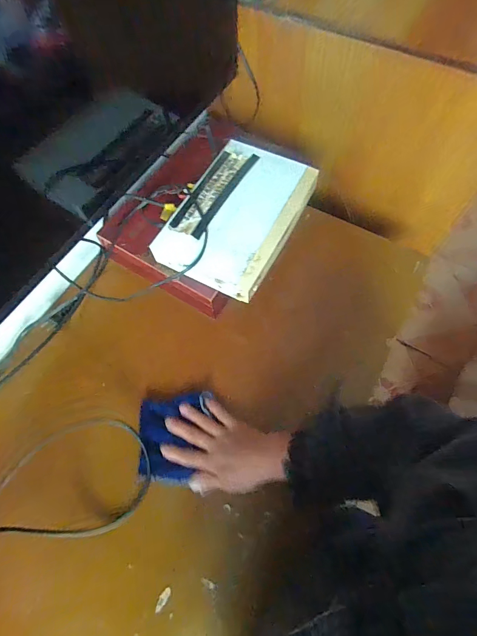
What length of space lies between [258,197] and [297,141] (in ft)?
0.639

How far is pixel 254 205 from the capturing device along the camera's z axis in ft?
1.784

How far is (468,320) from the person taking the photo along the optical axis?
1518mm

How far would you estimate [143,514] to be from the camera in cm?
46.7

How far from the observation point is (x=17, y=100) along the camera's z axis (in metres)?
1.287

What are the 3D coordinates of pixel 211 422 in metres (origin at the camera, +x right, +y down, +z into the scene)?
(-0.040, 0.154, 0.500)

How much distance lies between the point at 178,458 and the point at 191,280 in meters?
0.263

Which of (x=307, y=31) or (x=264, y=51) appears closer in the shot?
(x=307, y=31)

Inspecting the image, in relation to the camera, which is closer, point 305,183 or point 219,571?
point 219,571

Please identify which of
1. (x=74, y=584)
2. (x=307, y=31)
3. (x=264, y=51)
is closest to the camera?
(x=74, y=584)

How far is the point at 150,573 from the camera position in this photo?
17.52 inches

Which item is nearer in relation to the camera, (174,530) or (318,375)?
(174,530)

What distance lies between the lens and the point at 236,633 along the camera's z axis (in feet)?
1.367

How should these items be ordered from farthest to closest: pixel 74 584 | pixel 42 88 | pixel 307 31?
pixel 42 88, pixel 307 31, pixel 74 584

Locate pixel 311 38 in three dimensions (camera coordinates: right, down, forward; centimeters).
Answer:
(11.0, -42.3, 51.2)

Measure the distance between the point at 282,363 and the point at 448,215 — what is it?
42.5 cm

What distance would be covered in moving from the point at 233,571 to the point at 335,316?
0.404 m

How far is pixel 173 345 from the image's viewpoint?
1.858 feet

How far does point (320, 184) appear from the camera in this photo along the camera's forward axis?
66.7 centimetres

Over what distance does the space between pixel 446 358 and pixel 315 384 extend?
1211mm

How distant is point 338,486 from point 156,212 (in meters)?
0.488

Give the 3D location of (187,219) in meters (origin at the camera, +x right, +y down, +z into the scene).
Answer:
(-0.078, -0.152, 0.522)

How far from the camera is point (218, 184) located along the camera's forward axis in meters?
0.549
